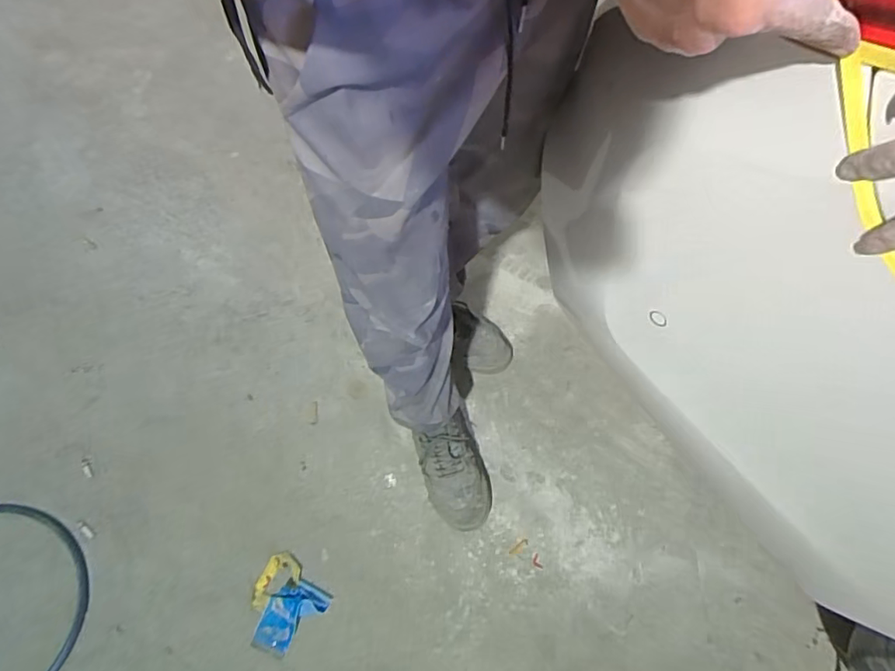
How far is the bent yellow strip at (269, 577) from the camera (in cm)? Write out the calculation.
Endpoints: (251, 602), (301, 564)
Physical size: about 10.6 cm
Size in pixels = sqrt((301 - 251)^2 + (602 - 564)^2) = 63 px
Focal length: about 540 px
Distance from the camera = focal length * physical size / size in pixels = 540 * 10.6 / 63 = 90.9 cm
